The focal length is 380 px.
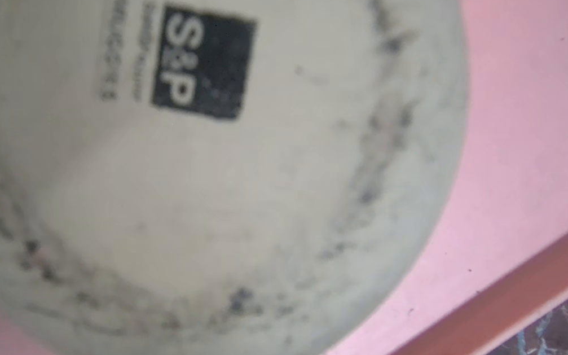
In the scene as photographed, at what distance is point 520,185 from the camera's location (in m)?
0.156

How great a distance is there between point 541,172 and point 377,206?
0.128m

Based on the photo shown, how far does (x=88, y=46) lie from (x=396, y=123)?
3.9 cm

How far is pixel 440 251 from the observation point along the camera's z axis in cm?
15.1

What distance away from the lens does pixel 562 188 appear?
16.0 cm

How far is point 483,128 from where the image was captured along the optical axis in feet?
0.498

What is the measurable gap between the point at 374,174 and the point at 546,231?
0.134 m

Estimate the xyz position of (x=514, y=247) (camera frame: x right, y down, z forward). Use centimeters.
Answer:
(7.6, 2.3, 15.7)

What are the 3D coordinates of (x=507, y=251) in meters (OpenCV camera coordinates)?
(0.074, 0.025, 0.157)

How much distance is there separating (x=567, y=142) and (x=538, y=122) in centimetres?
1.2

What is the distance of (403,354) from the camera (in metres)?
0.148

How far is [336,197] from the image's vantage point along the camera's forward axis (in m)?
0.051

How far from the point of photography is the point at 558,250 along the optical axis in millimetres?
159

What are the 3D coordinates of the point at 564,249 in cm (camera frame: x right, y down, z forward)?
(9.1, 2.4, 15.9)

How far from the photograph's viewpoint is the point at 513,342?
0.163 metres

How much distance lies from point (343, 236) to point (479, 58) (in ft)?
0.397

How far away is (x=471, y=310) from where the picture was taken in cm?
15.3
